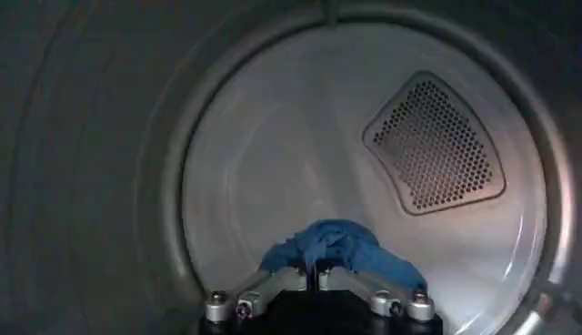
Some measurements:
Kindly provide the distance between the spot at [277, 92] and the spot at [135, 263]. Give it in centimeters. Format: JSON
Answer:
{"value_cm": 35.2}
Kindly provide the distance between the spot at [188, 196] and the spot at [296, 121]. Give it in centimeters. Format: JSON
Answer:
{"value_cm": 23.6}
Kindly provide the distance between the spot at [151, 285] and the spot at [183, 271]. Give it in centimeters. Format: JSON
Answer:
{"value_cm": 7.3}
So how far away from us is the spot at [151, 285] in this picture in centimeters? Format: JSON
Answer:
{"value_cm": 45.4}
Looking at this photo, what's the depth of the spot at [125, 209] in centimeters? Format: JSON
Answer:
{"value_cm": 44.0}
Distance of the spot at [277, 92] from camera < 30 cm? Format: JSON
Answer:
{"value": false}
